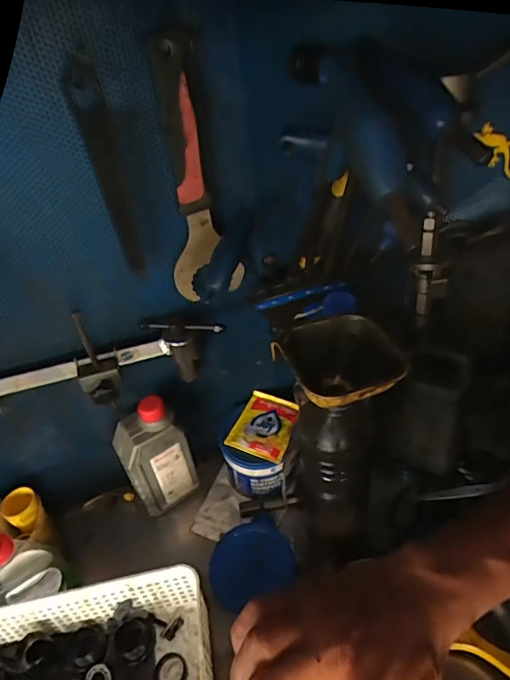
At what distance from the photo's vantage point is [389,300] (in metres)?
0.576

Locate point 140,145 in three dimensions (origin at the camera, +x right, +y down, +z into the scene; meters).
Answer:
(-0.103, -0.174, 0.405)

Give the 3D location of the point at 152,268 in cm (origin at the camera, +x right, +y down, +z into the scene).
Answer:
(-10.7, -7.5, 47.0)

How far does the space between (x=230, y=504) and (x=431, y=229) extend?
439mm

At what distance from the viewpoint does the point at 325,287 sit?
50.6 cm

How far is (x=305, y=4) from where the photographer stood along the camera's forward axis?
0.957 ft

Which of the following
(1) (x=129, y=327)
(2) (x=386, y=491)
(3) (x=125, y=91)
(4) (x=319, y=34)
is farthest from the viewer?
(2) (x=386, y=491)

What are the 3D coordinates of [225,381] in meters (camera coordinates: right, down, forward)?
(-0.041, 0.058, 0.619)

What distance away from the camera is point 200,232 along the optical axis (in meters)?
0.460

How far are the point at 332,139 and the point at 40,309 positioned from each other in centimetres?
34.7

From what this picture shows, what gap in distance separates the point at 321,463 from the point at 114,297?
27.8 cm

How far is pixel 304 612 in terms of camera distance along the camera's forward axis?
27.0 cm

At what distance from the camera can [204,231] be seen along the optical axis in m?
0.461

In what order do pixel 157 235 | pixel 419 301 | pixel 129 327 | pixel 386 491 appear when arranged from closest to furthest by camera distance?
1. pixel 157 235
2. pixel 129 327
3. pixel 419 301
4. pixel 386 491

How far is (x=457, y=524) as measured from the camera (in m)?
0.545

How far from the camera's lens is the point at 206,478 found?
2.170 ft

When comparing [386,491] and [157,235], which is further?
[386,491]

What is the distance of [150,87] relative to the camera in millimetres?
378

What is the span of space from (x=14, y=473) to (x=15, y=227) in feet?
1.061

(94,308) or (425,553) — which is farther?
(94,308)

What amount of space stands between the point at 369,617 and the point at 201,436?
0.428 m

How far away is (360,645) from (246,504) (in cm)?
37.4

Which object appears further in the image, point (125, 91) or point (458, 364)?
point (458, 364)
